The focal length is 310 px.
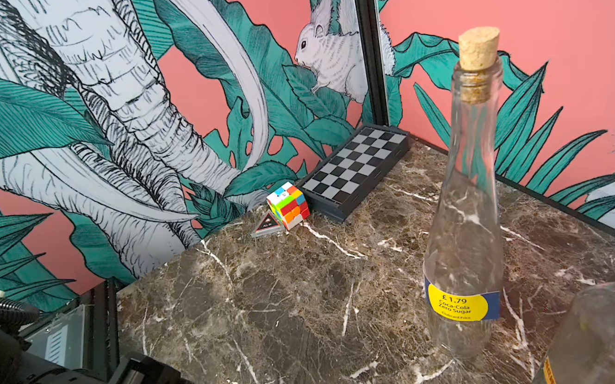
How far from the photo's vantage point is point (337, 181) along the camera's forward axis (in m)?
0.626

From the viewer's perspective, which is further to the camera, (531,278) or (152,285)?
(152,285)

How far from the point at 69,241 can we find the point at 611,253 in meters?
0.889

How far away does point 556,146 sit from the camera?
471 mm

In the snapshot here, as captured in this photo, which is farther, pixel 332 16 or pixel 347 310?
pixel 332 16

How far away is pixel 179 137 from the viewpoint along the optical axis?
2.055 ft

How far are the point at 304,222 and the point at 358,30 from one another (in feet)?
1.380

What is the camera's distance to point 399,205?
1.897 ft

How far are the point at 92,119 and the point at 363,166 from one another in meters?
0.486

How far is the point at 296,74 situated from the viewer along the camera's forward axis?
27.24 inches

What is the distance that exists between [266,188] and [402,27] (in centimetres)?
43.5

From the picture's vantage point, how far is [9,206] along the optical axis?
54.3 cm

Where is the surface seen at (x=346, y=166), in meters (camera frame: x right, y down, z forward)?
(0.083, -0.047, 0.651)

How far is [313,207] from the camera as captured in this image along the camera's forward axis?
634 millimetres

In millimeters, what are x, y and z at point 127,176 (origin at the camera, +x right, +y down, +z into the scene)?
(-337, -25, 609)

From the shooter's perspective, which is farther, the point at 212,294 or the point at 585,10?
the point at 212,294

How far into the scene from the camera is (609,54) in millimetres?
373
